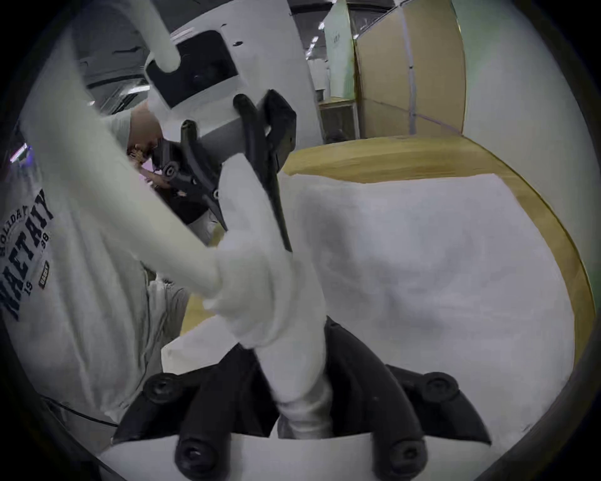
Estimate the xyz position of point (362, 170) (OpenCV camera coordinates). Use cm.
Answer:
(12.4, -14.0, 32.4)

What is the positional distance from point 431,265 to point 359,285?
0.085 meters

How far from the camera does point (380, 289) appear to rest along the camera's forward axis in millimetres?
161

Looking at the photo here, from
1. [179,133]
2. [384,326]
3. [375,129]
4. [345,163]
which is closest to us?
[179,133]

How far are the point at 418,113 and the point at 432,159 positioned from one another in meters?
0.624

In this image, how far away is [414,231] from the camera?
0.189 metres

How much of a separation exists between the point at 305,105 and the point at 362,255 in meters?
1.528

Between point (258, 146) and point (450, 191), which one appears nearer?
point (258, 146)

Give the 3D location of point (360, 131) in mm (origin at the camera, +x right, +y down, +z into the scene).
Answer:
(653, -1188, 1639)

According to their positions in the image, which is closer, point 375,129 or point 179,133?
point 179,133

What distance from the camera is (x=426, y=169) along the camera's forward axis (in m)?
0.286

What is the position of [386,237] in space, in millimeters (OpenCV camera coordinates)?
(100, -4, 192)

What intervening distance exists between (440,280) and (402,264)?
46 millimetres

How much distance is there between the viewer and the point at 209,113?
8.0 centimetres

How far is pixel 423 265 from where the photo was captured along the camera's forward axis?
0.522 feet

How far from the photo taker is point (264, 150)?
0.085m

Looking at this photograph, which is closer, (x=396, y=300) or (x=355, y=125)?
(x=396, y=300)

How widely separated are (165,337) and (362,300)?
401mm

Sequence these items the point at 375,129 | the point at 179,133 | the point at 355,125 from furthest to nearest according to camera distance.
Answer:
1. the point at 355,125
2. the point at 375,129
3. the point at 179,133

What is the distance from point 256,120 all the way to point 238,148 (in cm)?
1.9

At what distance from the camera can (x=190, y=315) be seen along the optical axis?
0.191m

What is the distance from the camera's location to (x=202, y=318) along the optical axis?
0.187 metres

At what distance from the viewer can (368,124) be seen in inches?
54.85
